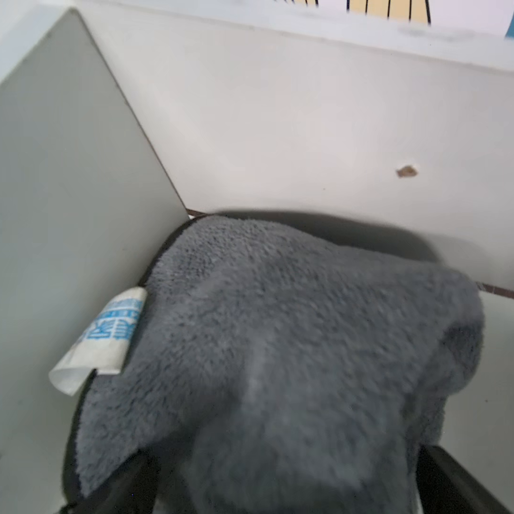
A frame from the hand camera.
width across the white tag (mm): 16
